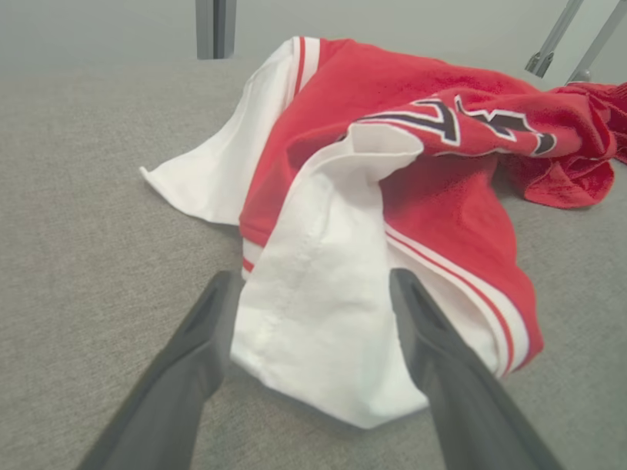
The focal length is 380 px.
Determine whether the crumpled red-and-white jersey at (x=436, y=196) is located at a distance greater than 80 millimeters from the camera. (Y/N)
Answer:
Y
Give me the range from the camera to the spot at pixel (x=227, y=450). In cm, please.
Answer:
13.4 centimeters
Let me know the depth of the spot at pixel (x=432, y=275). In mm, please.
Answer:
161 millimeters
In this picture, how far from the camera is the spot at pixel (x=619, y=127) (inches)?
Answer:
14.3 inches
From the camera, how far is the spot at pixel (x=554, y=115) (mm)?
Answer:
241 millimeters
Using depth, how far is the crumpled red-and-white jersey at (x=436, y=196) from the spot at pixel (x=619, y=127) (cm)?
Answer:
30.7 centimeters
